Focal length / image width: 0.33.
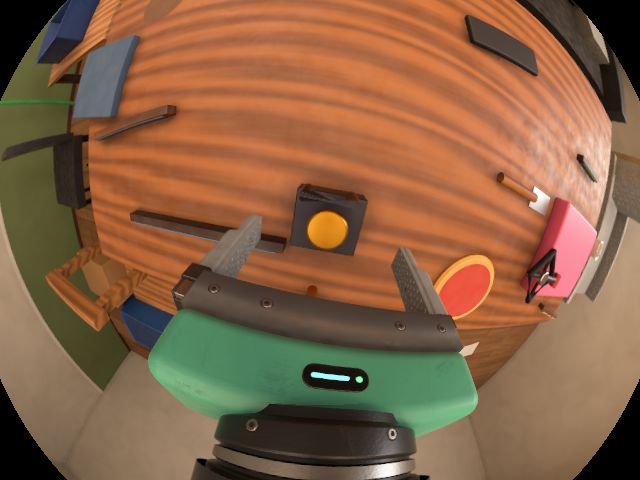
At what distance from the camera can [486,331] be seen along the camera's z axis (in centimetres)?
154.7

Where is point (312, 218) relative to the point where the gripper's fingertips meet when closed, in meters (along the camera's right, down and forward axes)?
(-0.017, -0.029, 0.102)

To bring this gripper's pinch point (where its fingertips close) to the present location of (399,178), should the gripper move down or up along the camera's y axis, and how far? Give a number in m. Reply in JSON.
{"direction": "up", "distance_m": 0.099}

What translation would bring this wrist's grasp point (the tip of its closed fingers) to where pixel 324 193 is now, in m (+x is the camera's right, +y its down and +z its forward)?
(-0.002, -0.065, 0.118)

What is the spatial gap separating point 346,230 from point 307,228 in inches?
2.00

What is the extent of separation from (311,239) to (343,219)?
0.164ft

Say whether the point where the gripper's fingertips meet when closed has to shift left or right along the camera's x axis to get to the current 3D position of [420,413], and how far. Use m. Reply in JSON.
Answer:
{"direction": "right", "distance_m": 0.021}

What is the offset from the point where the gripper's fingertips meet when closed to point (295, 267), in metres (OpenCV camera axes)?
(-0.052, 0.048, 0.215)

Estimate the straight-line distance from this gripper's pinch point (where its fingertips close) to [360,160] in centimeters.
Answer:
18.9

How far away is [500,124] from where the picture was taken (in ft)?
0.799

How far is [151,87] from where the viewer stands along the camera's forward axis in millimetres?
238

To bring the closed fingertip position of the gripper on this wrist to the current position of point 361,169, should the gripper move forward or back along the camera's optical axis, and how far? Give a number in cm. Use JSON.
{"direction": "forward", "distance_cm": 13.9}

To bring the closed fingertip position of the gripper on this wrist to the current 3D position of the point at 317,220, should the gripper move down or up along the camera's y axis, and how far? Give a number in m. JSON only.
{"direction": "up", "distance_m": 0.027}

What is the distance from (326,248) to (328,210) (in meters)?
0.052

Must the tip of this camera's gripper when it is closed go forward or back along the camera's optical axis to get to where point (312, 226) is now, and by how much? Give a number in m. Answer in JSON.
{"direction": "forward", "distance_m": 0.106}

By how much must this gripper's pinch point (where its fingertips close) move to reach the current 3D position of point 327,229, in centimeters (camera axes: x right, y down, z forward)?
(0.2, -1.5, 10.7)

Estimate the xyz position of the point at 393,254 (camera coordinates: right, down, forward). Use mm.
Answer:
(131, 26, 360)

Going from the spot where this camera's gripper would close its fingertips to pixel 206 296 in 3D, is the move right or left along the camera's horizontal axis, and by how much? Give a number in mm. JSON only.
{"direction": "left", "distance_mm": 48}

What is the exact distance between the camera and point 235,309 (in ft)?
0.210

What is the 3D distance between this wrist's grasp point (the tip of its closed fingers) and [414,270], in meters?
0.068
